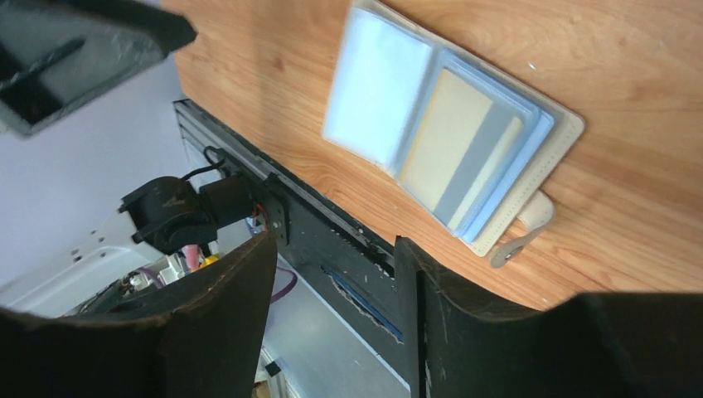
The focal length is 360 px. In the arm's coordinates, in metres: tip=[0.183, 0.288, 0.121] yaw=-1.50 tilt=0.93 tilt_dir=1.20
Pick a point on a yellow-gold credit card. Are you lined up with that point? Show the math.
Yellow-gold credit card: at (458, 153)
Where the gripper would land if it went straight down: (470, 173)
Error right in the image: about -0.009 m
Error up in the image: about 0.009 m
Image right, in the arm's axes = (cos(yaw), sin(yaw)) = (cos(-1.50), sin(-1.50)) = (0.071, -0.997)
Image up, in the arm's axes = (-sin(yaw), cos(yaw)) = (0.997, 0.071)
Move = error right * image right + error up * image up = -0.009 * (0.071, -0.997) + 0.009 * (0.997, 0.071) = (0.008, 0.010) m
Target = tip + move = (0.183, 0.288) + (0.008, 0.010) = (0.191, 0.298) m
Distance to move = sqrt(0.008^2 + 0.010^2) = 0.013 m
Lined up (within 0.02 m)? 0.013 < 0.02, so yes
